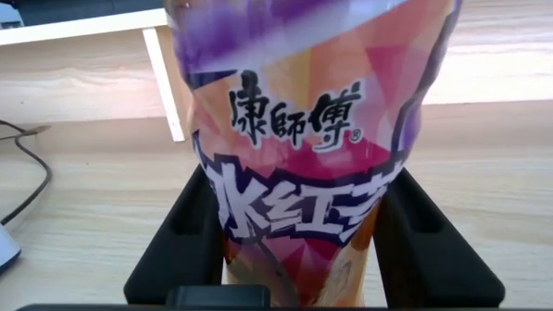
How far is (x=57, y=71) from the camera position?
1.748 feet

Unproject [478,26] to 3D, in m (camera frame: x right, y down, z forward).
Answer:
(0.256, -0.164, 0.379)

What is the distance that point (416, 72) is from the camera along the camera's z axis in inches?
2.40

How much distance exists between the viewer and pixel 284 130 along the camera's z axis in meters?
0.06

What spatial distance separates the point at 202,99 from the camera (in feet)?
0.21

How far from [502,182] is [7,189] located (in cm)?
56.8

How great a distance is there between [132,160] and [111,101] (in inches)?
8.19

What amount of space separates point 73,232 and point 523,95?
580 millimetres

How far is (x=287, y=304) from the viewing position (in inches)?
3.57

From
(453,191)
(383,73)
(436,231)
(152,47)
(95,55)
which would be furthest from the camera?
(95,55)

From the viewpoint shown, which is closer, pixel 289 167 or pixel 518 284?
pixel 289 167

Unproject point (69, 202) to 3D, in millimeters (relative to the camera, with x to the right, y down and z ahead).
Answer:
(-237, 53, 336)

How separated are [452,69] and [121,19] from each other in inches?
17.48

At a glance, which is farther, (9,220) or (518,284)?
(9,220)

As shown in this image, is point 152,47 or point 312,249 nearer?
point 312,249

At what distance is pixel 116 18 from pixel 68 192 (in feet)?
0.74

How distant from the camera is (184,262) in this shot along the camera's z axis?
0.232 ft

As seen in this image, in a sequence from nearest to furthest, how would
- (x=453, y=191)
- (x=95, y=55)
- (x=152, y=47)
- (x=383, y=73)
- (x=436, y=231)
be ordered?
(x=383, y=73), (x=436, y=231), (x=453, y=191), (x=152, y=47), (x=95, y=55)

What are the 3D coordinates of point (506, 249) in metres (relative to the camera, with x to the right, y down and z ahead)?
(0.167, 0.069, 0.218)

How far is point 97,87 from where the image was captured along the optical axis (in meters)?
0.54

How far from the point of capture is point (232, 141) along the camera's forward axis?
2.59 inches

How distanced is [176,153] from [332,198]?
0.37m

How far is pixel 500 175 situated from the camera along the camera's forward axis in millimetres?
290
